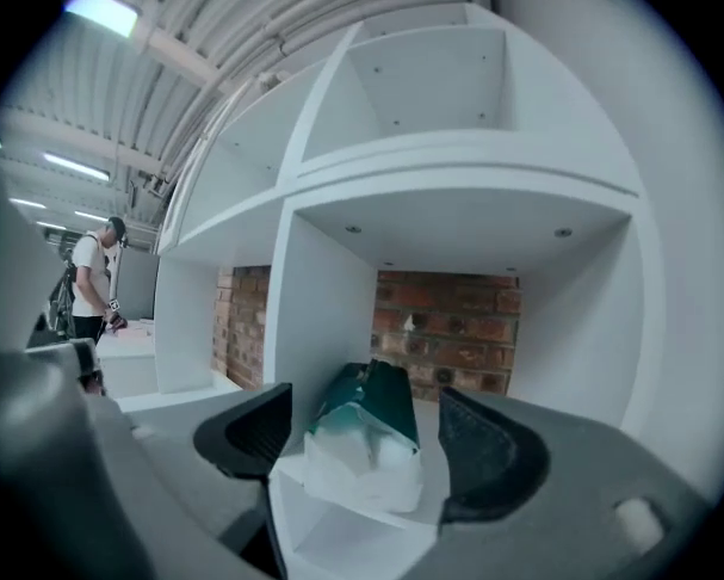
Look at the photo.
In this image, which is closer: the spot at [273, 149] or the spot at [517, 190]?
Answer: The spot at [517, 190].
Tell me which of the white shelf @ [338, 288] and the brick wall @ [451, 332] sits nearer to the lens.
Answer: The white shelf.
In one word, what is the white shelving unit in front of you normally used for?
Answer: Storage
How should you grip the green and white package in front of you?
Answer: Close your jaws gently on its sides, since it looks soft and could be crushed or torn.
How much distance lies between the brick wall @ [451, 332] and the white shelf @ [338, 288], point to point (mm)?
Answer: Approx. 281 millimeters.
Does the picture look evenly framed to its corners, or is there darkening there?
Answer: The corners are dark, with a curved fisheye-style border around the view.
